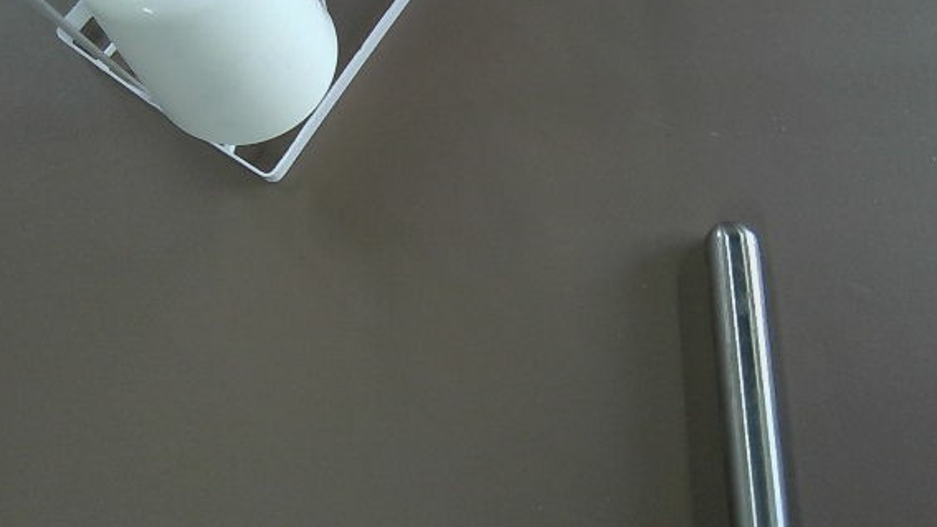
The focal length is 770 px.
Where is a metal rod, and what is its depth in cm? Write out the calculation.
Position in the image: (746, 359)
Endpoints: (724, 410), (775, 405)
Size in pixels = √((775 − 724)² + (410 − 405)²) = 51 px
Physical size ≈ 2.3 cm
Depth = focal length × physical size ÷ size in pixels = 770 × 2.3 ÷ 51 = 34.7 cm
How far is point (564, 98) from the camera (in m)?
0.388
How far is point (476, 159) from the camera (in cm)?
38.1
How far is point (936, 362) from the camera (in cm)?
36.8
